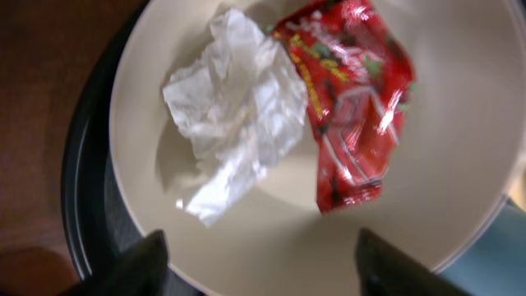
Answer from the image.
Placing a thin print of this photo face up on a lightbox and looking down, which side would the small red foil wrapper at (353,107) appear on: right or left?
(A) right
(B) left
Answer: A
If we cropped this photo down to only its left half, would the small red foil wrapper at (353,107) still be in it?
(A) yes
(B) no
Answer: B
